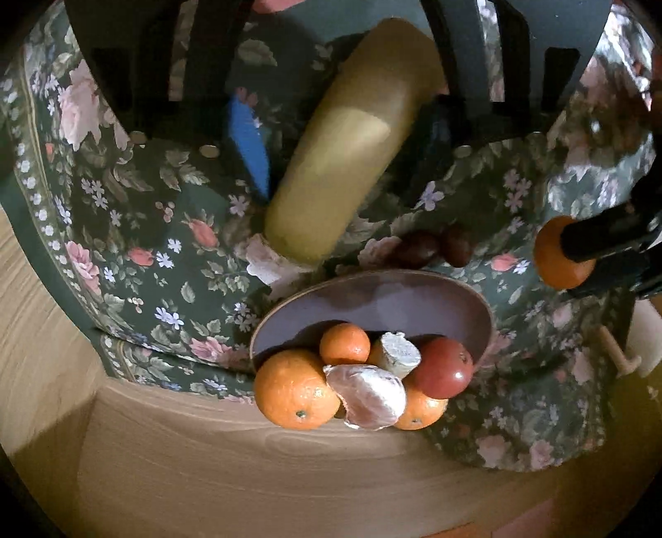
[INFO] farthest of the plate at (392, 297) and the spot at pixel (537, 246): plate at (392, 297)
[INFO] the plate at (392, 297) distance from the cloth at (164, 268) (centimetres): 16.0
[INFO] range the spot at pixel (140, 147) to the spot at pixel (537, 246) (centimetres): 20.6
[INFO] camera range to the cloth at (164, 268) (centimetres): 15.0
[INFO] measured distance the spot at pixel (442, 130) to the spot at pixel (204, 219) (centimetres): 12.6
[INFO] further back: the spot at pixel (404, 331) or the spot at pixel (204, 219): spot at pixel (404, 331)
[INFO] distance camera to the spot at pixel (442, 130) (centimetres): 6.8
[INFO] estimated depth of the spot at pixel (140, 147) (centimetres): 9.2
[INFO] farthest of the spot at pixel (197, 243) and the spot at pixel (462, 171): spot at pixel (197, 243)
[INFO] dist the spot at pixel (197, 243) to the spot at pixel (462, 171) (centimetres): 15.7
